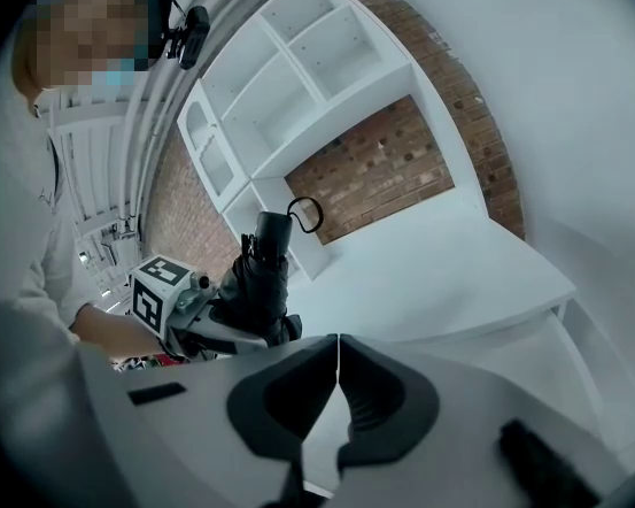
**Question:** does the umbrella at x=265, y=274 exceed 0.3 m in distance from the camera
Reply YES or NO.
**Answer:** NO.

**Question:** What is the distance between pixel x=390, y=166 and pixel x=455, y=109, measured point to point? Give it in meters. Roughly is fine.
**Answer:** 0.40 m.

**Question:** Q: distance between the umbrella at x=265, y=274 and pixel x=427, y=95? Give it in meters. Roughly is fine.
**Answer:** 0.64 m.

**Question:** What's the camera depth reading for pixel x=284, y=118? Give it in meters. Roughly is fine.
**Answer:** 0.74 m.

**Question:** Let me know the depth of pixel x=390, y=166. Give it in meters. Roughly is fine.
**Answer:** 0.71 m.

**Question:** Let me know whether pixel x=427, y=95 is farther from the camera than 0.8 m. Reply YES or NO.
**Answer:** NO.

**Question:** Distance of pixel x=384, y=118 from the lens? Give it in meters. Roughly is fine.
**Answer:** 0.63 m.

